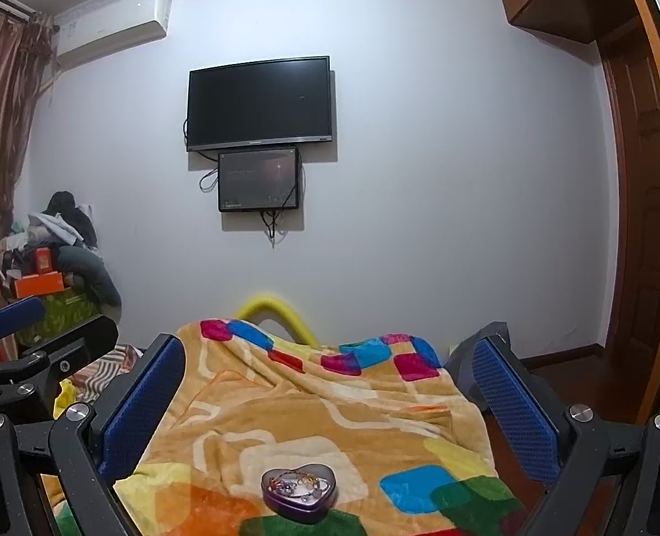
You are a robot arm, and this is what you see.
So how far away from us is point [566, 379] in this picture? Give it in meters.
1.58 m
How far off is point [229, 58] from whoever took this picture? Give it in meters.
1.51 m
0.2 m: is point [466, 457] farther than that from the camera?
yes
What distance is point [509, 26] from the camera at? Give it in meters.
1.43 m
